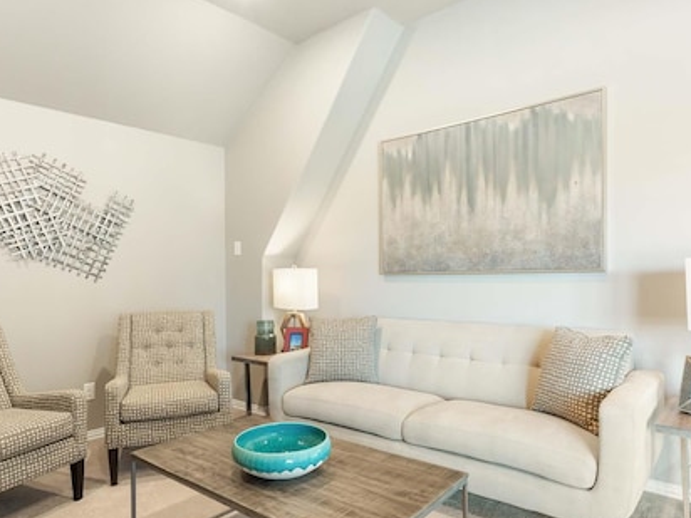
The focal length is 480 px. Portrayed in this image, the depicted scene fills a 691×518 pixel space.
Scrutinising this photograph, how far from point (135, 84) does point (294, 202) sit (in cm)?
130

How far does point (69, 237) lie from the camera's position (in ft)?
11.0

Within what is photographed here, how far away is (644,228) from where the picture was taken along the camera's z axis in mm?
2370

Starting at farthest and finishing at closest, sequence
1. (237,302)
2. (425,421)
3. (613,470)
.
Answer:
(237,302) → (425,421) → (613,470)

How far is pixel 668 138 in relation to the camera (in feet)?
7.62

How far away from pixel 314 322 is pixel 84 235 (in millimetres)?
1725

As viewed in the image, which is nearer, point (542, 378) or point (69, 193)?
point (542, 378)

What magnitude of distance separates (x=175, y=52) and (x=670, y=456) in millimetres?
3771

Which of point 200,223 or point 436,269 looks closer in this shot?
point 436,269

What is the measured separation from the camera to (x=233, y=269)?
4.13 metres

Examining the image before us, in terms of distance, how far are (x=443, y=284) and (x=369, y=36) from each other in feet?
5.53

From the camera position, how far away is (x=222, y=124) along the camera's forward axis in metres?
4.02

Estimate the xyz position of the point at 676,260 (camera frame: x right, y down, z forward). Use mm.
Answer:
(1617, 13, 2272)

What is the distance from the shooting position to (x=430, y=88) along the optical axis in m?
3.26

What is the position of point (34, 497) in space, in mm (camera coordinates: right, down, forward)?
(-1605, 1237, 2440)

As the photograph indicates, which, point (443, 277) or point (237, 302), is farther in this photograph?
point (237, 302)

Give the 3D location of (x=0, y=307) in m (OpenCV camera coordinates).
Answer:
(-2.14, 0.31, 3.04)

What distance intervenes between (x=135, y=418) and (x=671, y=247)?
2938 mm

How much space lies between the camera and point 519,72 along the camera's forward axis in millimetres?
2849

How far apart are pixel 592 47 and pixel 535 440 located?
2.06 metres

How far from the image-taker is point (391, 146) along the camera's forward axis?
341 cm

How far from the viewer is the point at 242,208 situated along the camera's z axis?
405 cm

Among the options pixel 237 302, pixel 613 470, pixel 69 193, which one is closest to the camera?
pixel 613 470
